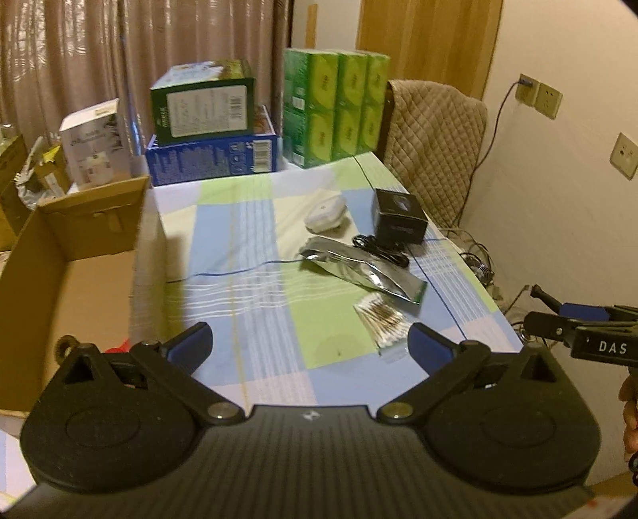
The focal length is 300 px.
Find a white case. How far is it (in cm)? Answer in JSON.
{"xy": [325, 211], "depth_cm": 47.4}
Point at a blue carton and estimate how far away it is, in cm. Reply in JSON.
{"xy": [211, 155], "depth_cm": 56.1}
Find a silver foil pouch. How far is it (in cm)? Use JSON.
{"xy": [359, 269], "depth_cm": 39.7}
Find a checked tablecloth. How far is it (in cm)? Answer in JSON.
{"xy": [247, 255], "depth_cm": 44.9}
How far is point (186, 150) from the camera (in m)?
0.536
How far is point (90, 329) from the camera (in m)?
0.318
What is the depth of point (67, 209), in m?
0.337
